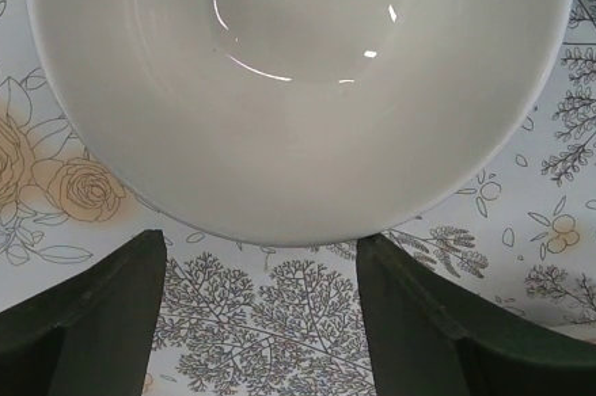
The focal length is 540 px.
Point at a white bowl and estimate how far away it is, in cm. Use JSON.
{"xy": [295, 37], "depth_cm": 15.9}
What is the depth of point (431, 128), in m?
0.143
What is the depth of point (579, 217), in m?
0.214
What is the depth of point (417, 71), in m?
0.149
